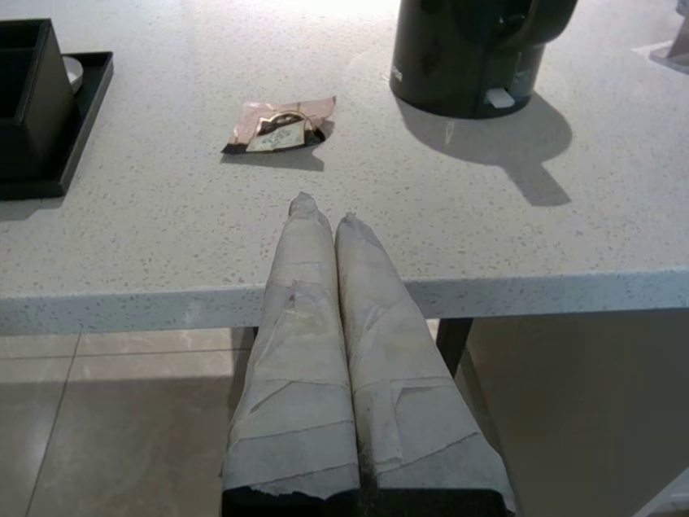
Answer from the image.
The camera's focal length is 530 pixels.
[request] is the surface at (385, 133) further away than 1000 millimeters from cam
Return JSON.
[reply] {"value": false}
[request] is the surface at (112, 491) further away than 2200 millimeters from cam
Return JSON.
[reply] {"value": false}
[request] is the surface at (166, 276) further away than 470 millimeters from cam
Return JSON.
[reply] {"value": false}
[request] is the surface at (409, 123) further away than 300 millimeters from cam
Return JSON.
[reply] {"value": true}
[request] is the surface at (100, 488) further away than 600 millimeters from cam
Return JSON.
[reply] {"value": true}
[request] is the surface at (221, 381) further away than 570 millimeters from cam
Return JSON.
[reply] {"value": true}
